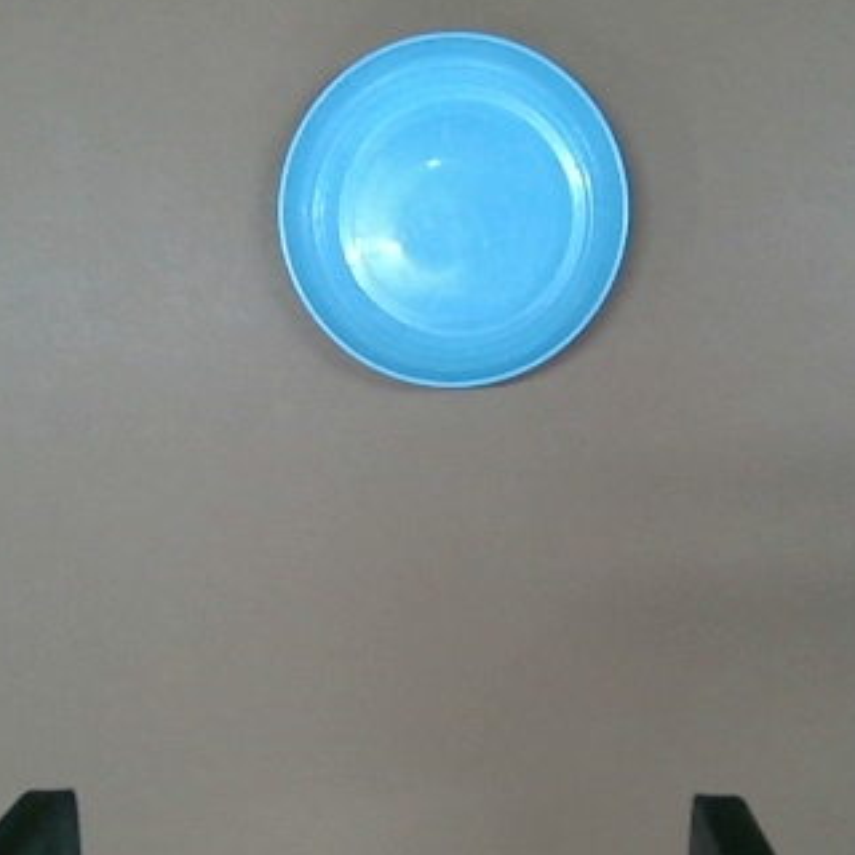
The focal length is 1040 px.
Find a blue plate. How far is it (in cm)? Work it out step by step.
Location: (455, 199)
Opposite edges: (454, 33), (454, 386)
Size in the image = 386 - 33 = 353 px
Actual size: about 19.9 cm
Distance = focal length * actual size / size in the image = 1040 * 19.9 / 353 = 58.6 cm
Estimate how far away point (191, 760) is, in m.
0.652
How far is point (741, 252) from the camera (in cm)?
61.0
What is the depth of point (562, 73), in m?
0.577
